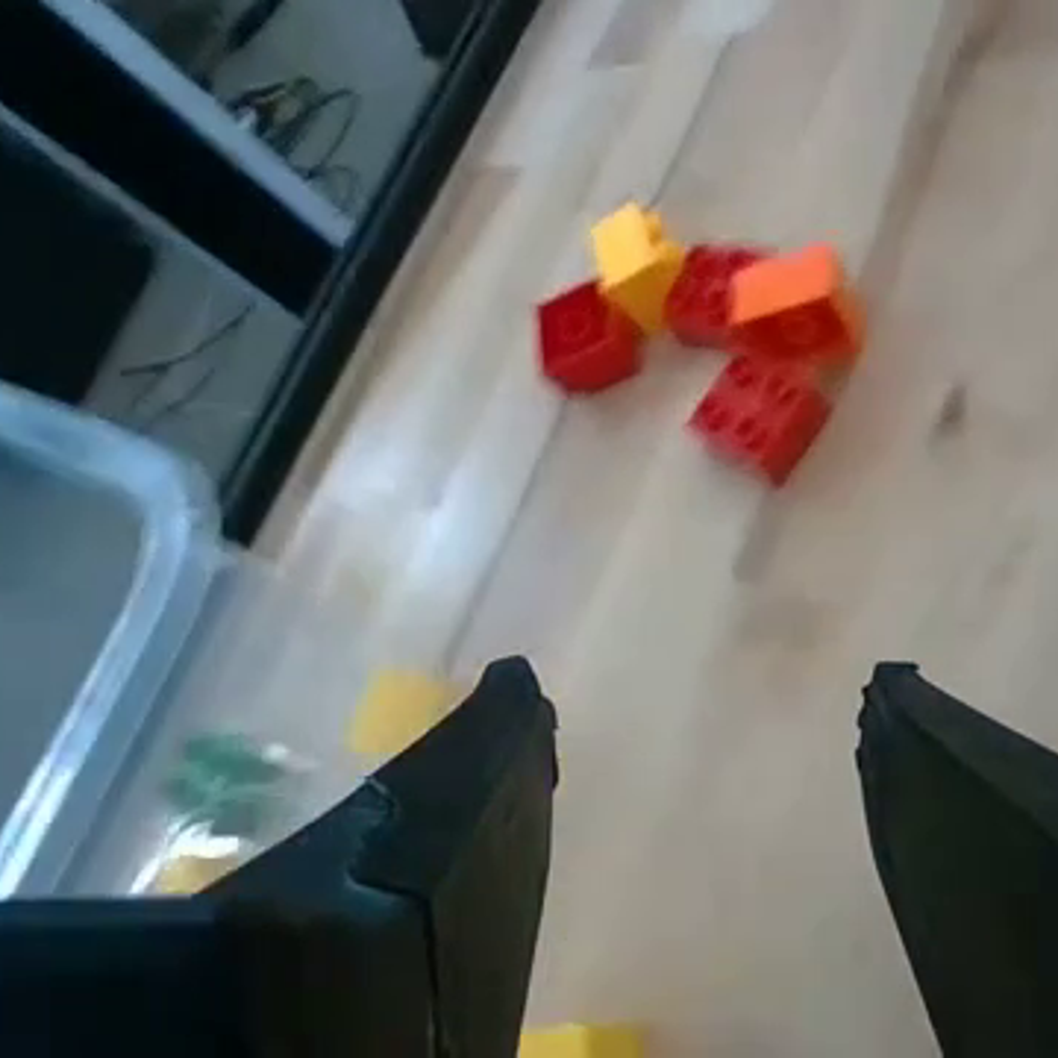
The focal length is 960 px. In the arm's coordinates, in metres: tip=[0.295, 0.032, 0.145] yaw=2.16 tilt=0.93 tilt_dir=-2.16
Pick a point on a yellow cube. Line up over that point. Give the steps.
Yellow cube: pixel (636, 254)
Where the gripper would land: (958, 880)
Offset right in the picture: about -0.069 m
Offset up in the picture: about 0.203 m
Picture right, in the arm's axes = (cos(yaw), sin(yaw)) = (cos(2.16), sin(2.16)) = (-0.556, 0.831)
Picture up, in the arm's axes = (-sin(yaw), cos(yaw)) = (-0.831, -0.556)
Move = offset right * picture right + offset up * picture up = -0.069 * (-0.556, 0.831) + 0.203 * (-0.831, -0.556) = (-0.130, -0.170) m
Goal = tip + move = (0.295, 0.032) + (-0.130, -0.170) = (0.165, -0.138) m
Length of the move = sqrt((-0.130)^2 + (-0.170)^2) = 0.214 m
Lined up already (within 0.02 m)? 0.214 >= 0.02, so no
